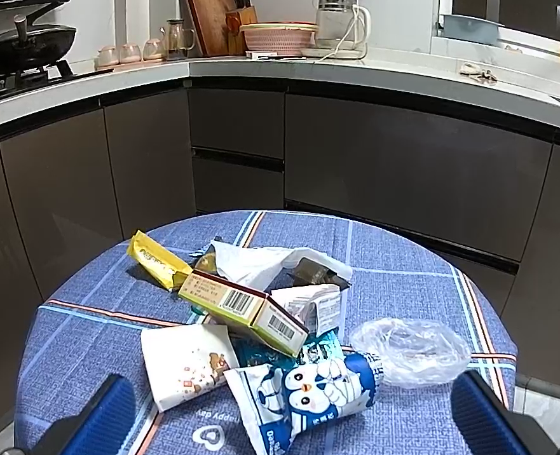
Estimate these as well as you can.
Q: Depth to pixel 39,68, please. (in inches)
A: 40 inches.
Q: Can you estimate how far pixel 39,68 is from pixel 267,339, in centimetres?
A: 120 centimetres.
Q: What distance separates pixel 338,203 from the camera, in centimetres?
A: 105 centimetres.
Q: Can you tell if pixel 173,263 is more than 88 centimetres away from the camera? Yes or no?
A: No.
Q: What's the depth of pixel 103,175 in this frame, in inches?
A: 39 inches.
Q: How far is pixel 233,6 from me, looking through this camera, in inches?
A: 58 inches.
